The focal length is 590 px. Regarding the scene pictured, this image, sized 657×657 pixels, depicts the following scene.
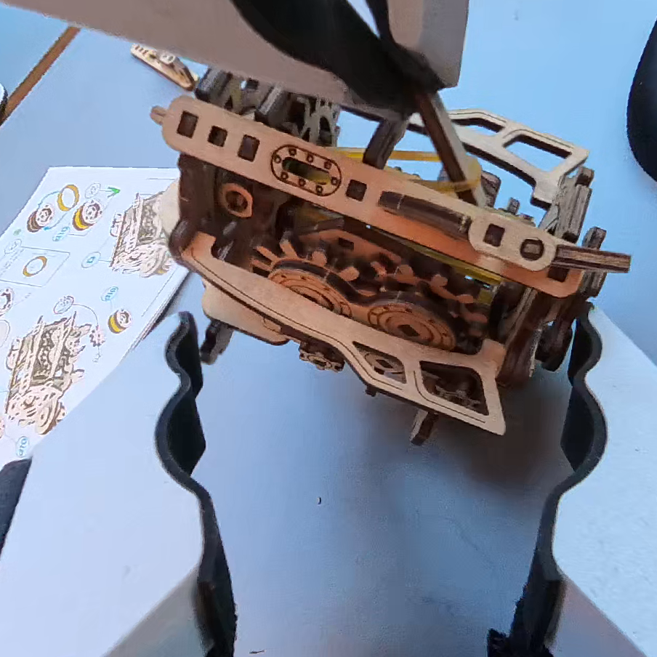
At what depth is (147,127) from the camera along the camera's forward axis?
328 millimetres

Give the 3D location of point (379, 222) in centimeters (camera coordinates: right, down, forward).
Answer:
(1.0, -1.9, 10.8)

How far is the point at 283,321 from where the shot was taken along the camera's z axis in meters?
0.12

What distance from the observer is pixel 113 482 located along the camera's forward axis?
87mm

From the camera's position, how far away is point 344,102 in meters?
0.09

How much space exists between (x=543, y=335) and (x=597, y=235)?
2.7 cm

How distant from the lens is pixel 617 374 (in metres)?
0.10

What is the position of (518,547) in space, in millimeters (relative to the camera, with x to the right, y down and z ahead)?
(49, 56, 141)

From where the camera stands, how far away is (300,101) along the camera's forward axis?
0.12 meters

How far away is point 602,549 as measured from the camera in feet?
0.23

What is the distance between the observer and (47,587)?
0.07 meters

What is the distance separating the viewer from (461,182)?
0.11 metres

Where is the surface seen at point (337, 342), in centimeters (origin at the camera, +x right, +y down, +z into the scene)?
(0.3, 0.3, 11.9)
